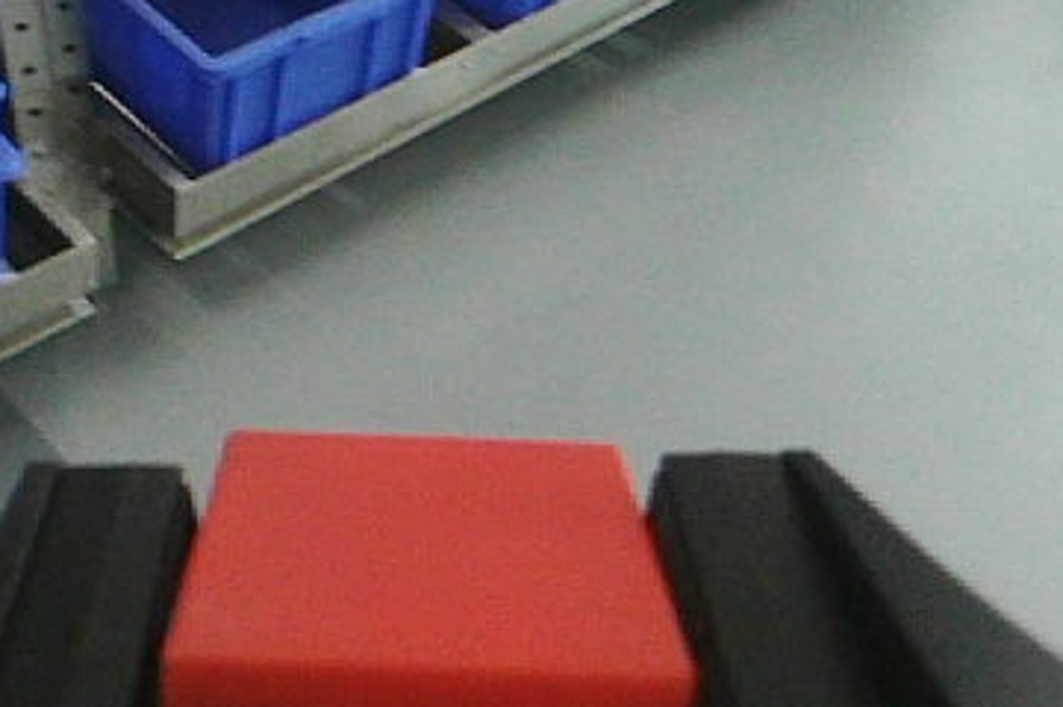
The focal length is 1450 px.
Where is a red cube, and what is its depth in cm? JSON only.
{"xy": [431, 681], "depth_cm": 9.1}
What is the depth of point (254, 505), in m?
0.109
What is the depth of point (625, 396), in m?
1.583
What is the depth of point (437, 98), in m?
1.734
